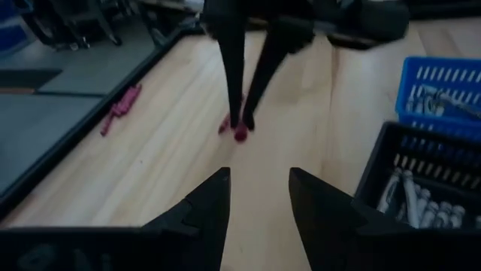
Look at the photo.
Question: how far left right up down to get on the grey crayon at pixel (431, 210)
Answer: 15.8 centimeters right and 7.8 centimeters down

Question: If we only count the gripper's forward direction, how far is the black basket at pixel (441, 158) from the fingertips?
Answer: 10.7 centimeters

Question: quick check: the black basket left or right of the tool tip
Answer: Right

Question: What advance is still needed to bring the fingertips level with the grey crayon at pixel (431, 210)?
Answer: 8.3 centimeters

